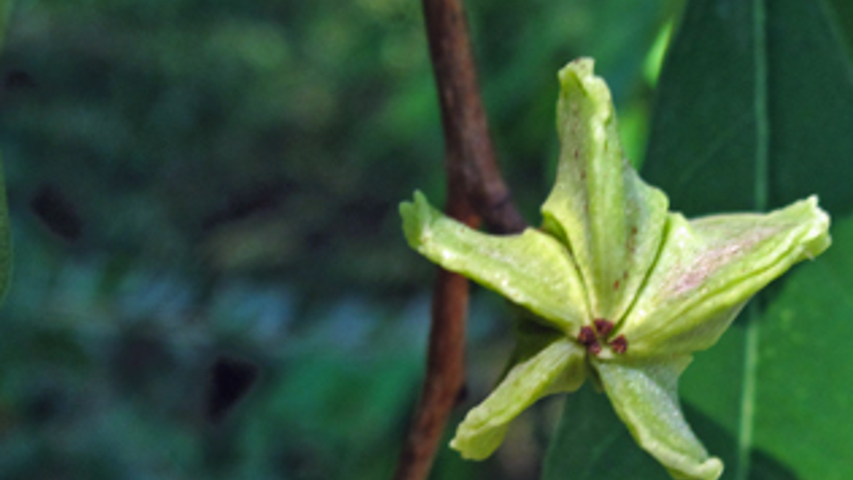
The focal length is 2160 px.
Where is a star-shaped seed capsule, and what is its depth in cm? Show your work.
Position in the image: (614, 281)
Edges: (408, 238), (824, 249)
Apparent span = √((824 - 408)² + (249 - 238)²) = 416 px
True span ≈ 3.7 cm
Depth = focal length · true span / apparent span = 2160 · 3.7 / 416 = 19.2 cm
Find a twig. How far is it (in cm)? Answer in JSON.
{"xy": [454, 90], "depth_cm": 21.5}
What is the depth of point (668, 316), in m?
0.188
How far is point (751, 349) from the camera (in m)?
0.255
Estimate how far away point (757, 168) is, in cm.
26.6
